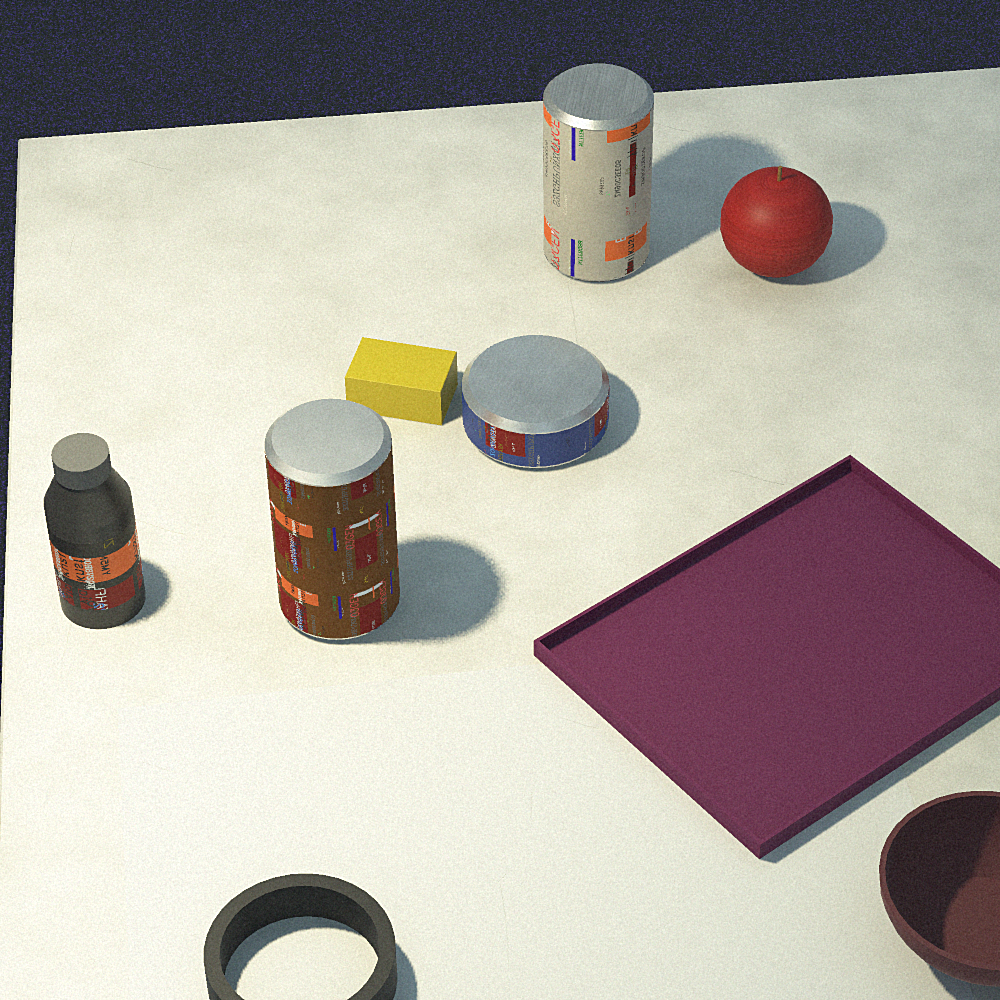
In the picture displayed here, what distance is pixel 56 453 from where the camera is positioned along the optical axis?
145.9 cm

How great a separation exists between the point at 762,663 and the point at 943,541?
0.460ft

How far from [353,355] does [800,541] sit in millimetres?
304

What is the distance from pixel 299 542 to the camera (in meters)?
1.460

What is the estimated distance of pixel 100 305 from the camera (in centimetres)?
171.7

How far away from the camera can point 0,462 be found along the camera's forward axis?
116.87 inches

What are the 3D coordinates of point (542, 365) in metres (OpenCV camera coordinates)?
(0.025, -0.078, 1.618)

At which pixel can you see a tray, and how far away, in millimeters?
[793, 653], 1494 millimeters

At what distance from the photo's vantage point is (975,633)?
1.503 m

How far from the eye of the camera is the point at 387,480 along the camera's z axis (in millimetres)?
1451

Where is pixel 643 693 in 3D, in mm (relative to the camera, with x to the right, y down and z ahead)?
(76, 102, 1475)

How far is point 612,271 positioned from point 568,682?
1.105ft

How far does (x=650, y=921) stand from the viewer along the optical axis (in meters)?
1.370

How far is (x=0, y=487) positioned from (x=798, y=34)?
3.989ft

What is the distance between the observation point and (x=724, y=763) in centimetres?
143.9

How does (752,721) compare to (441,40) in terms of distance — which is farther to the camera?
(441,40)

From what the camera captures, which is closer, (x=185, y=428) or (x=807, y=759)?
(x=807, y=759)

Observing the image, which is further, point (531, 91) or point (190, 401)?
point (531, 91)
